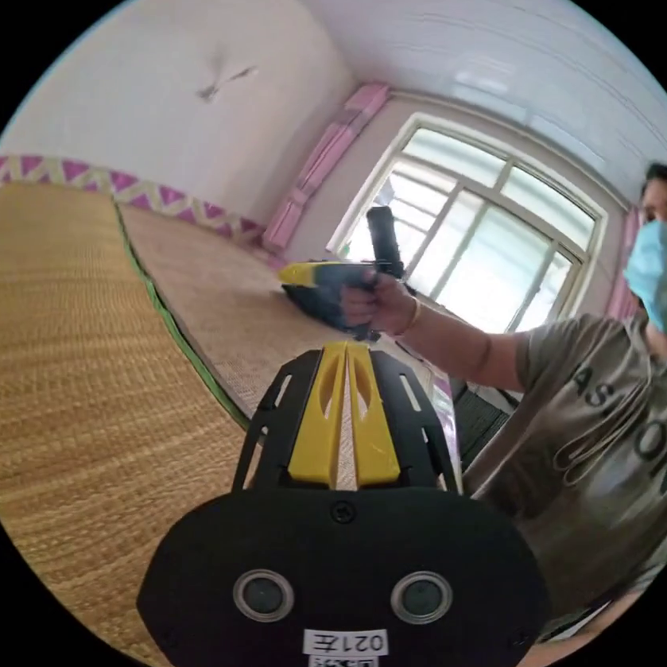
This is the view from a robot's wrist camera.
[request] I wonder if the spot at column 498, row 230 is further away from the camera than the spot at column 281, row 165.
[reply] No
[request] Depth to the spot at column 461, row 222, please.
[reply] 7.3 ft from the camera.
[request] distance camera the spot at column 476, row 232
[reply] 7.1 ft, roughly.
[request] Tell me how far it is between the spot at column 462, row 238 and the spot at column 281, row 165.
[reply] I get 7.9 ft.
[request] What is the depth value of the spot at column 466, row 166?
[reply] Approximately 6.8 ft.
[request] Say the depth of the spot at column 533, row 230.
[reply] About 6.0 ft from the camera.
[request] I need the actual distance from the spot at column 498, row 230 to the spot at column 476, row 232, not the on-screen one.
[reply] It comes to 1.0 ft.
